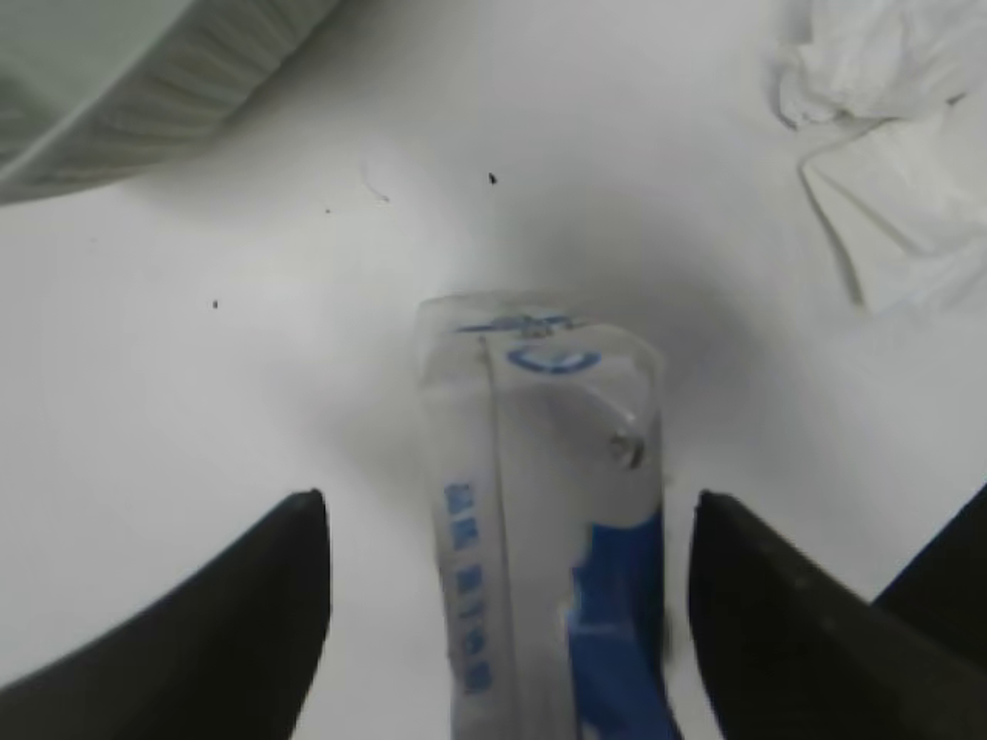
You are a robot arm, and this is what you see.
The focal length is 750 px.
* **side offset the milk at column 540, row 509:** 0.4 centimetres right
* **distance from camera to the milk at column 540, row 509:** 10.8 centimetres
